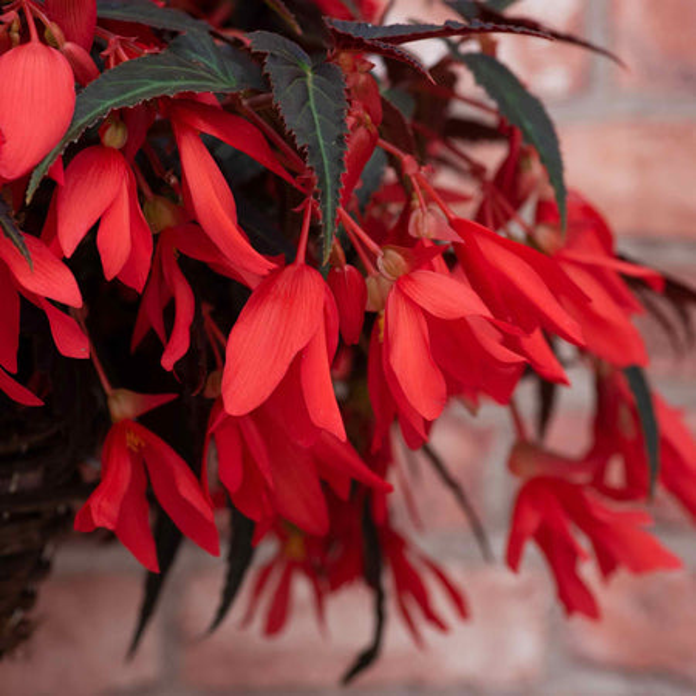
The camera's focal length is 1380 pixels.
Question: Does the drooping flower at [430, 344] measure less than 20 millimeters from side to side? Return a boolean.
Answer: false

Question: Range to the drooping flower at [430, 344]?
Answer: 441 millimeters

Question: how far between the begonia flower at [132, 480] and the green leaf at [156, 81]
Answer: 142 millimeters

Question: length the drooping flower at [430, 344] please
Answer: 59 millimeters

